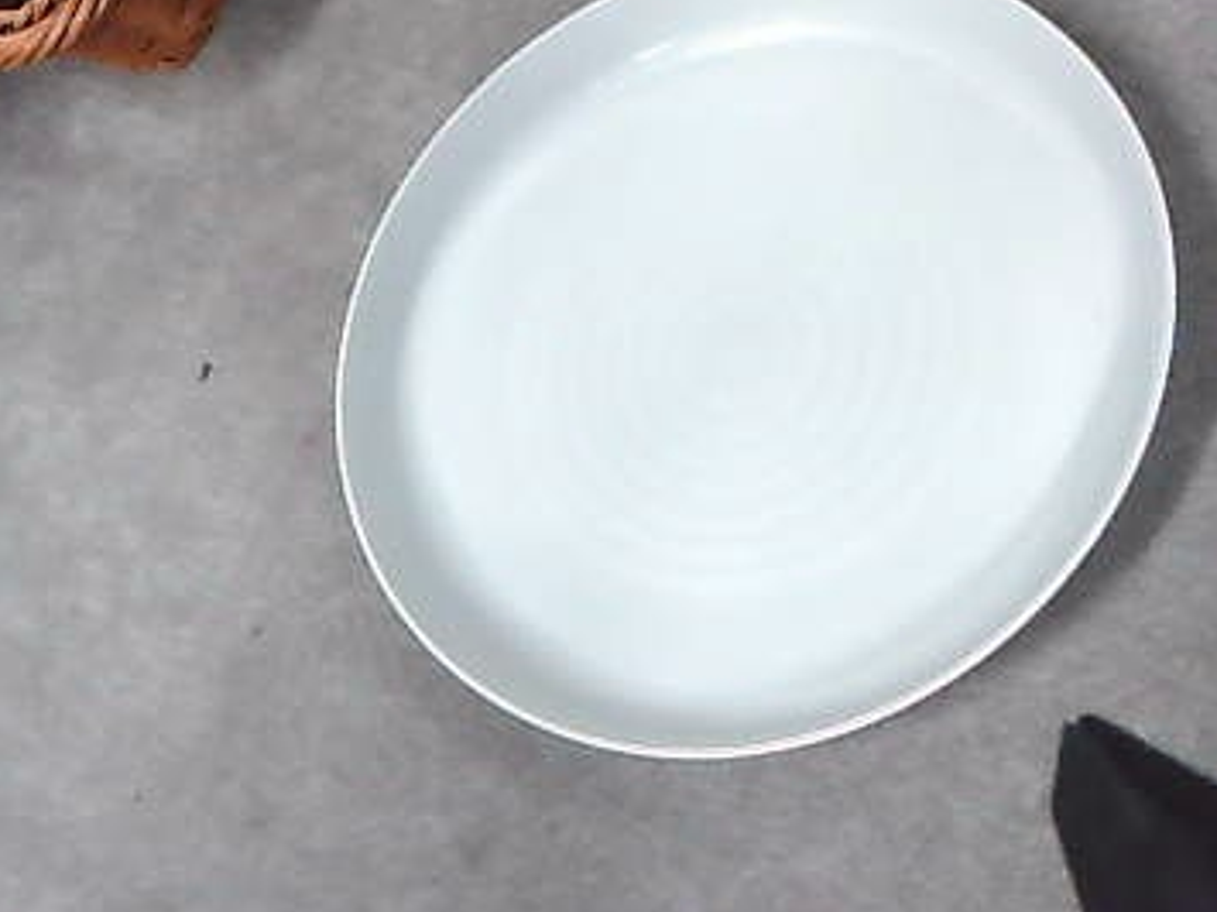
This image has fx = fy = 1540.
For a 40 centimetres opening, is the white plate narrow enough?
yes
Depth reading at the white plate (centimetres)?
34.0 centimetres
